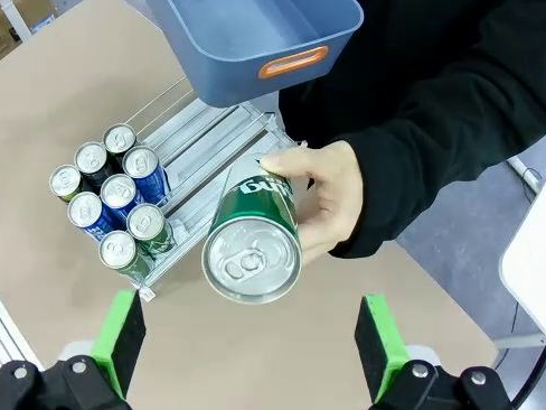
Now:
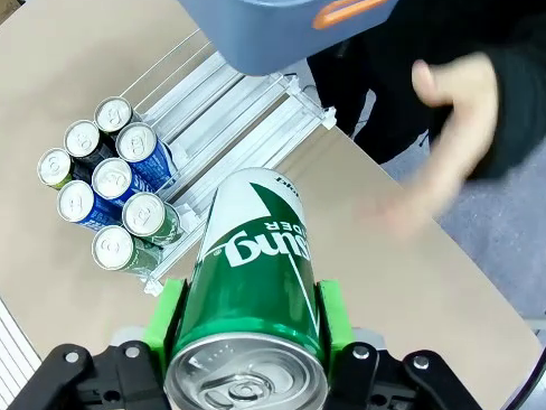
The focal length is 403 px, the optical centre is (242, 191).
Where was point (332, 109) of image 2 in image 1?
[304, 143]
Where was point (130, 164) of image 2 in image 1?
[134, 180]
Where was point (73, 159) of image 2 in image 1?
[82, 175]
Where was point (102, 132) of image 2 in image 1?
[109, 153]
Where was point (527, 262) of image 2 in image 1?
[490, 294]
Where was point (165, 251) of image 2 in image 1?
[156, 261]
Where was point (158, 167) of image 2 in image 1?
[156, 185]
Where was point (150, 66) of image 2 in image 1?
[147, 102]
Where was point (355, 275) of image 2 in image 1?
[323, 284]
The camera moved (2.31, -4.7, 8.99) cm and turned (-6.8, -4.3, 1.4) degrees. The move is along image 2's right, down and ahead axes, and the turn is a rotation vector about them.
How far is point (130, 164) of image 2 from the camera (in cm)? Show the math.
Same point in image 1: (134, 180)
Lens distortion: small
With the camera's turn undone = (134, 180) rotated by (6.8, 4.3, -1.4) degrees = (164, 135)
Disparity in x = 164 - 130 = 34 px
Pixels from centre = 164 - 242 = -78 px
Depth = (focal length * move right - pixels from centre * move ahead) / disparity = (403 * 2.31 - (-78) * 8.99) / 34 = (930.93 - (-701.22)) / 34 = 1632.15 / 34 = 48.0 cm
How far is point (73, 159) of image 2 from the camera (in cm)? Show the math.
Same point in image 1: (82, 175)
Lens distortion: too large to triangulate
Depth by eye ~ 50.8 cm
